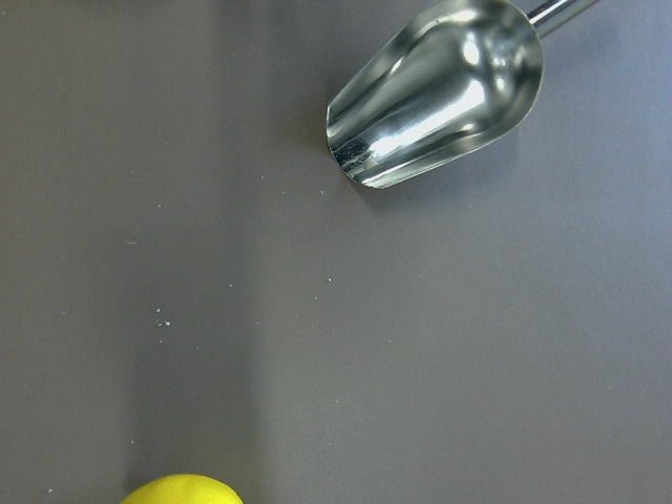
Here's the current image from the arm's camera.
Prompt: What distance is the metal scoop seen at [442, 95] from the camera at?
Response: Roughly 32.6 cm

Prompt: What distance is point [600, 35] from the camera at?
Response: Roughly 35.9 cm

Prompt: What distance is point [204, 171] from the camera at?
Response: Roughly 34.6 cm

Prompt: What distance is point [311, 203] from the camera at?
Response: Roughly 34.9 cm

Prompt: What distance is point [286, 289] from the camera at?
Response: Roughly 34.7 cm

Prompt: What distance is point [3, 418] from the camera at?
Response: Roughly 33.8 cm

